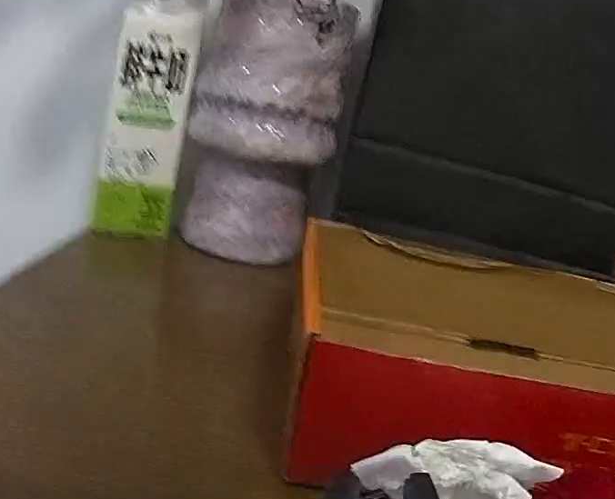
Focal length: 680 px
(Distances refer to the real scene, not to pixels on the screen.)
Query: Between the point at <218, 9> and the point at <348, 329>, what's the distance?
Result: 0.303 meters
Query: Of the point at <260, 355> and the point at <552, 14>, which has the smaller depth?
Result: the point at <260, 355>
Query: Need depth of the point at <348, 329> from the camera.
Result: 0.478 meters
